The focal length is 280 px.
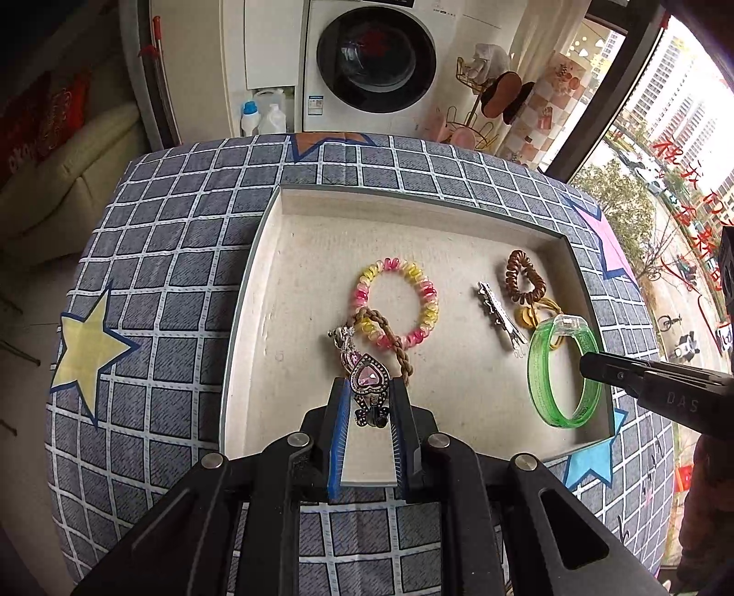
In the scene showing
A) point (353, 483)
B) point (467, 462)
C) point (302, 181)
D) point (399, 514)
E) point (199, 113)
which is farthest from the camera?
point (199, 113)

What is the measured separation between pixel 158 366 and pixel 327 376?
0.129 m

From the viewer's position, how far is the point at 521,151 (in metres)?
0.807

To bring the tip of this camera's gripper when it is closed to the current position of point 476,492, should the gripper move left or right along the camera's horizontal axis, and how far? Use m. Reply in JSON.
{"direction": "right", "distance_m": 0.025}

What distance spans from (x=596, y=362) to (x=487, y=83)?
1.198 meters

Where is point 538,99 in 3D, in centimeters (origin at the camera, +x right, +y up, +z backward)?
(56.8, 71.9, -61.7)

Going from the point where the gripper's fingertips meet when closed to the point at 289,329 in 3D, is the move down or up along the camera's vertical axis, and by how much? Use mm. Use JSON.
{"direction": "up", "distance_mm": 24}

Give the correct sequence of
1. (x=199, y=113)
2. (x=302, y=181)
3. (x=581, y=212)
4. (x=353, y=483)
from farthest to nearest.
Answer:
(x=199, y=113) → (x=581, y=212) → (x=302, y=181) → (x=353, y=483)

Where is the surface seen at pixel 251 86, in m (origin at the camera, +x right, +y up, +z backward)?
(-0.531, 1.013, -0.879)

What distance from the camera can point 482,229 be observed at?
0.247 metres

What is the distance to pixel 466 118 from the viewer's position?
1030 millimetres

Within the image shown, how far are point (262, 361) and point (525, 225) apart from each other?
0.261 meters

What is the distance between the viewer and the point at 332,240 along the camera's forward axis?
22.7 cm

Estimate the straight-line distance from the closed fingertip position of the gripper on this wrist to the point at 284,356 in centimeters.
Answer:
7.6

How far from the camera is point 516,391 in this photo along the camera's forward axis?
0.192 metres

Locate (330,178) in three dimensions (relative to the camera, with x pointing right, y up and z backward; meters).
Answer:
(-0.040, 0.138, -0.266)

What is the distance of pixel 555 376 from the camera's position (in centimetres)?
20.3

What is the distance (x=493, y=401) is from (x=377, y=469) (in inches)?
3.78

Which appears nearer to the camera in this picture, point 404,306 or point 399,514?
point 399,514

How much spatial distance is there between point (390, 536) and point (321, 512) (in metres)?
0.048

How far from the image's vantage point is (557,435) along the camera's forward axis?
0.182 metres

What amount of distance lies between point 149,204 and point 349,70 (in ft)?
3.496

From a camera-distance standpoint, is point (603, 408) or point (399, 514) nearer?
point (399, 514)

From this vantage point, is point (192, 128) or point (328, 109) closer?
point (192, 128)

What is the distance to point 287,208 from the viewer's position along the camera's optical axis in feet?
0.742

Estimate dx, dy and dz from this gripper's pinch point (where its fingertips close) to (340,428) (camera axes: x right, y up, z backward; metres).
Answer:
(-0.009, -0.001, 0.049)

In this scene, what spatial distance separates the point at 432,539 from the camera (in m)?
0.142
